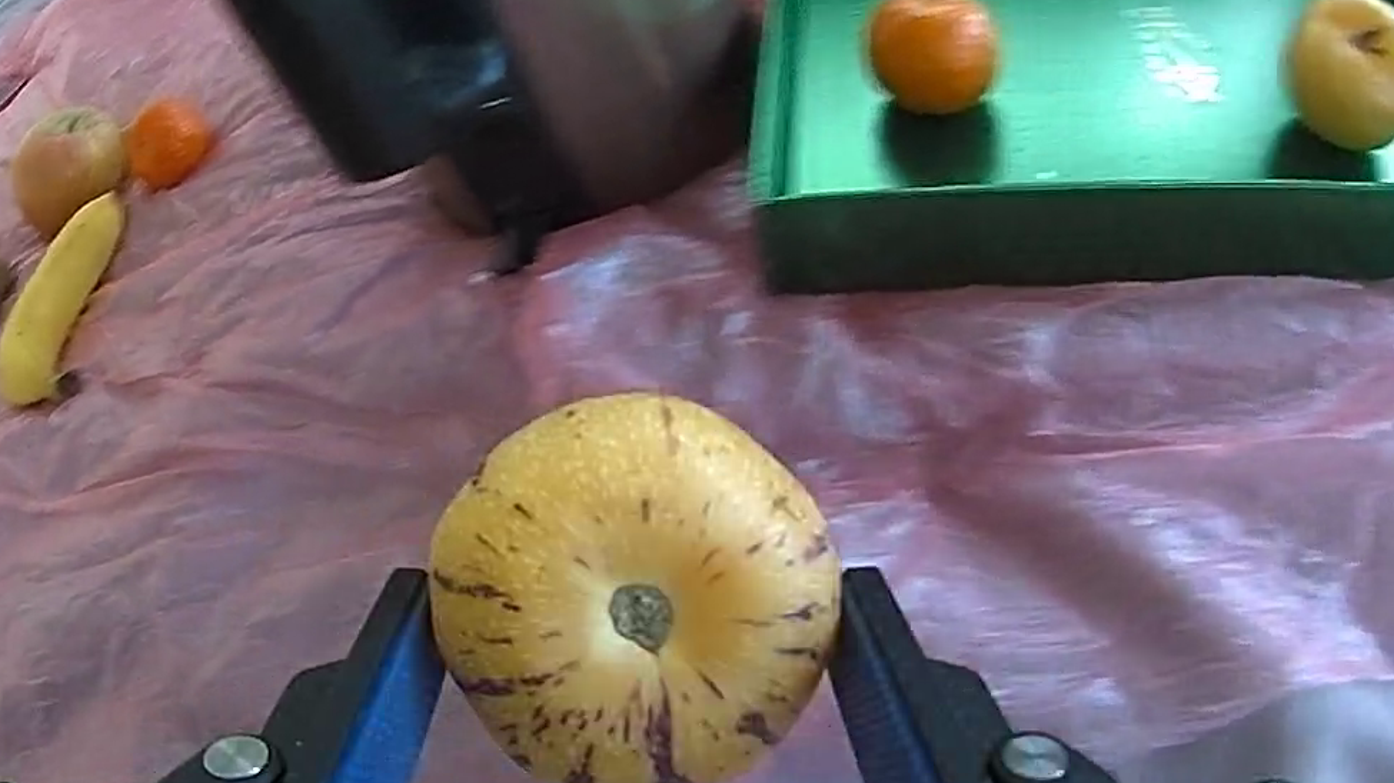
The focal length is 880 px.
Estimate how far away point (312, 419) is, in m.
0.25
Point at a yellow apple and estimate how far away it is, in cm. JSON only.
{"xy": [1354, 62], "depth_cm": 18.6}
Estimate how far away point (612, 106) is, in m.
0.26
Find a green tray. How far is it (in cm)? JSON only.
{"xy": [1140, 139], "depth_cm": 23.6}
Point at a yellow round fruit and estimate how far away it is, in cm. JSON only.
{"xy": [631, 577], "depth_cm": 9.6}
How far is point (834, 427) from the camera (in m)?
0.20
